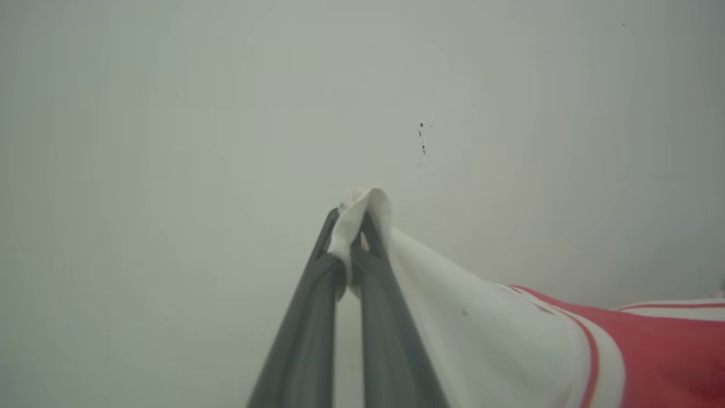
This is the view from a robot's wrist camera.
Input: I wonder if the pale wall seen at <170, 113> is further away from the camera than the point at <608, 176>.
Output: Nope.
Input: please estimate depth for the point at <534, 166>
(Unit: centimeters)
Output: Its depth is about 35.6 cm.
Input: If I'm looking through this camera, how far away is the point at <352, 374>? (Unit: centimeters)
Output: Roughly 33.0 cm from the viewpoint.
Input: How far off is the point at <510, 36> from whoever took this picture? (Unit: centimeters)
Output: The depth is 37.5 cm.
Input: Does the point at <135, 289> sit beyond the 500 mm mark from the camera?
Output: Nope.
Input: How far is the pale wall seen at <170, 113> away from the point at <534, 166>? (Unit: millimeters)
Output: Around 450 mm.
